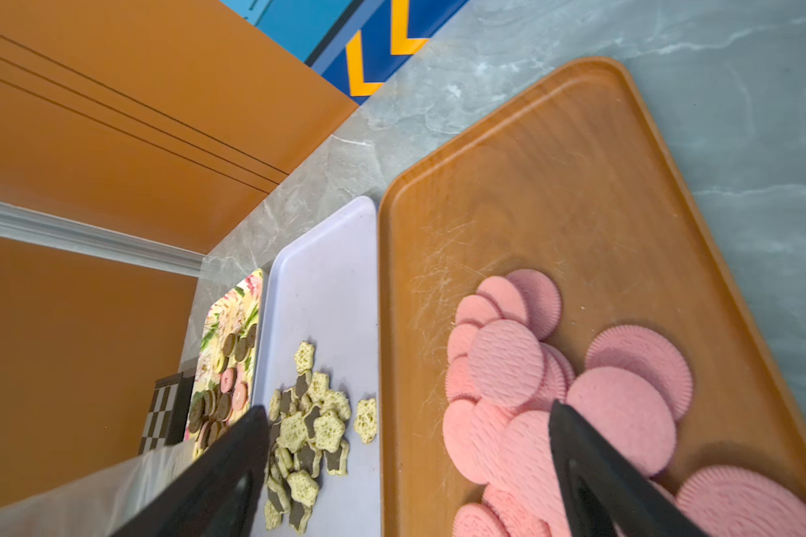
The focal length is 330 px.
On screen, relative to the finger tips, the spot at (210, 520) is lower.
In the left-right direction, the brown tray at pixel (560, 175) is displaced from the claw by 0.098 metres to the right.
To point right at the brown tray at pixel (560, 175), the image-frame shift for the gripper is up.
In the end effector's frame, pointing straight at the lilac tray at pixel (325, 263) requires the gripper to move down.
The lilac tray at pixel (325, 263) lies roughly 0.317 metres from the fingertips.
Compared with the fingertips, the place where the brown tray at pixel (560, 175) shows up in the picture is higher.
